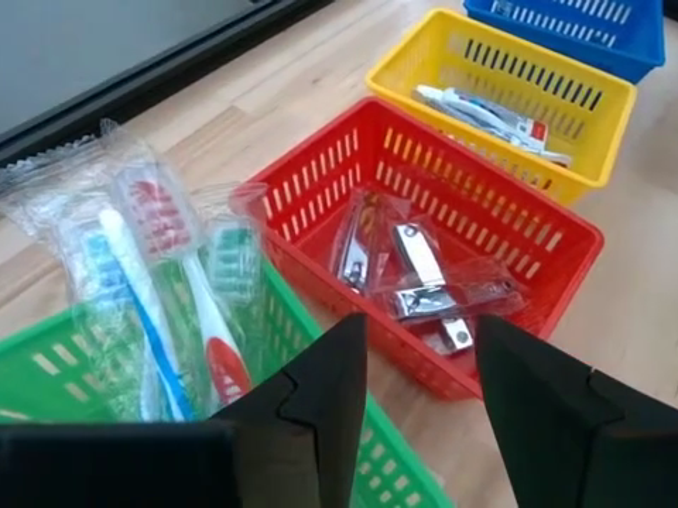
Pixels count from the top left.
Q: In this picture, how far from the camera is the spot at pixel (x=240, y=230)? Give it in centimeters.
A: 19.5 cm
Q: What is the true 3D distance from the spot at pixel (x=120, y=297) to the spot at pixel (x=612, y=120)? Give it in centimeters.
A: 29.4 cm
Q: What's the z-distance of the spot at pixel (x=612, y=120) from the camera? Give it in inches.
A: 11.0 in
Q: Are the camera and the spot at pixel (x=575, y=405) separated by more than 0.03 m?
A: Yes
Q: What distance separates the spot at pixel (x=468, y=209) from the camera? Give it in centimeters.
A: 26.1 cm
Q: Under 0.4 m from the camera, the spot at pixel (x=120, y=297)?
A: Yes
